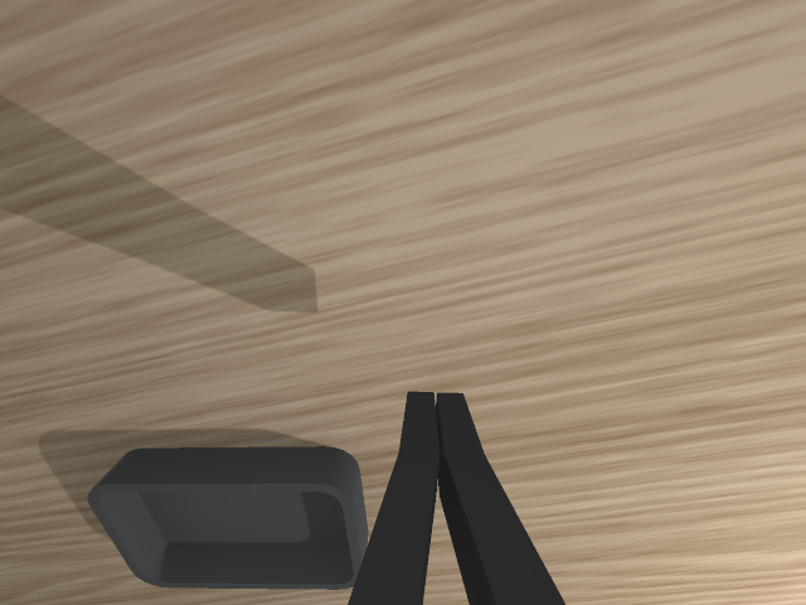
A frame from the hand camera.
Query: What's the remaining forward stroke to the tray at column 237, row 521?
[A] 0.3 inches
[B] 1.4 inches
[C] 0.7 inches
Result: [B] 1.4 inches
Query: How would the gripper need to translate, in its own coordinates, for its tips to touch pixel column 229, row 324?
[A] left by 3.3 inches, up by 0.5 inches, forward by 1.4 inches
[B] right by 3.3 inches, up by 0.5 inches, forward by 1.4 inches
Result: [A] left by 3.3 inches, up by 0.5 inches, forward by 1.4 inches
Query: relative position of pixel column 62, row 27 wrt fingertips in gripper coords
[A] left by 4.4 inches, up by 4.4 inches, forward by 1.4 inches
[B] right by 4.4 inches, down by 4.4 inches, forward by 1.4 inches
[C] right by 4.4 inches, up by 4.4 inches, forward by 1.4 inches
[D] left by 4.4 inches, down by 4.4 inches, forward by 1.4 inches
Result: [A] left by 4.4 inches, up by 4.4 inches, forward by 1.4 inches
